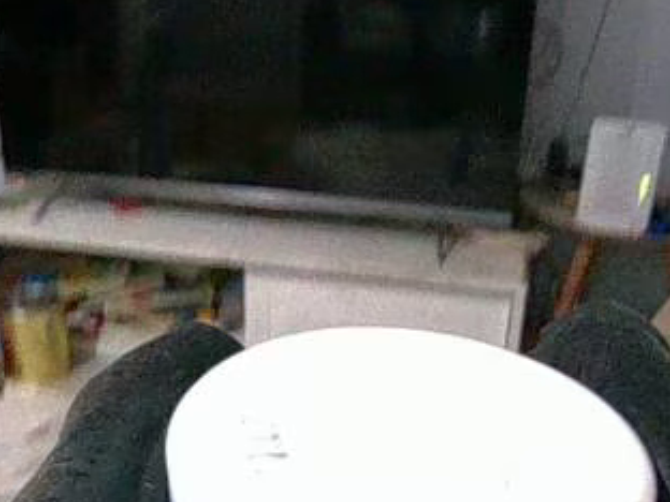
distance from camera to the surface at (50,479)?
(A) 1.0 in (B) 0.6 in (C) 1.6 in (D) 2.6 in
D
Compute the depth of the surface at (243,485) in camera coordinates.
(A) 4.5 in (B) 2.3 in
B
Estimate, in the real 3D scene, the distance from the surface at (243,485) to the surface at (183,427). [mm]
9 mm.
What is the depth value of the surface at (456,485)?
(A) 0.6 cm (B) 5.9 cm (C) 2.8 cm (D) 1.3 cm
B
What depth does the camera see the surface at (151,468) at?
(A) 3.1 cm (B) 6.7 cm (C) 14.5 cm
B
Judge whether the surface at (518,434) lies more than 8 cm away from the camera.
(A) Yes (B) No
B
